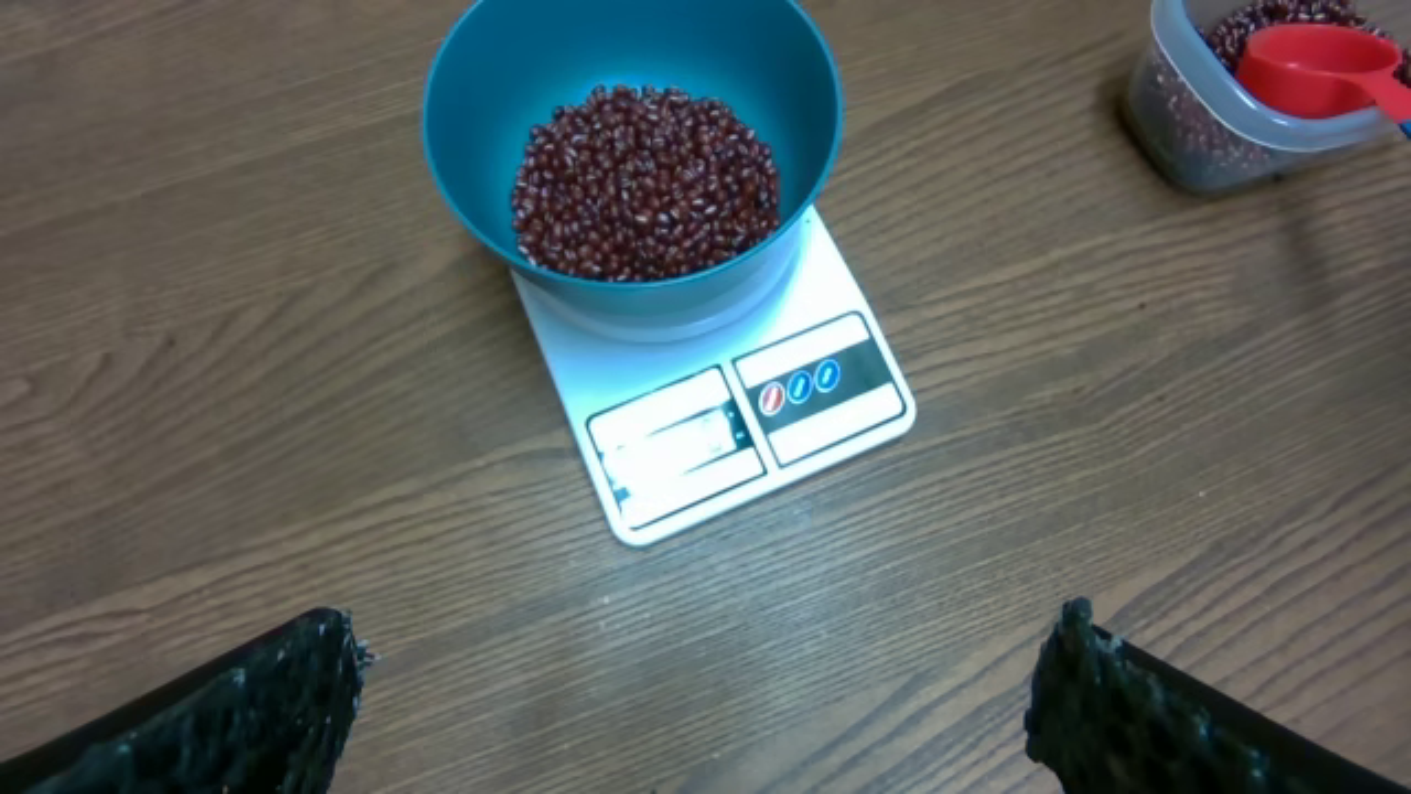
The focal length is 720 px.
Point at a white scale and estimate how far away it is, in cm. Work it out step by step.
Position in the image: (728, 404)
Edges: (566, 416), (864, 300)
Size in pixels = √((864 − 566)² + (416 − 300)²) = 320 px
Physical size ≈ 15.1 cm
Distance = focal length × physical size / size in pixels = 720 × 15.1 / 320 = 34.0 cm
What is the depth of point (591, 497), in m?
0.34
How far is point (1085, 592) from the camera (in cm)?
32.5
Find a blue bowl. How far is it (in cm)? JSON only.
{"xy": [532, 51], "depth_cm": 32.5}
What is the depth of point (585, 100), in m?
0.35
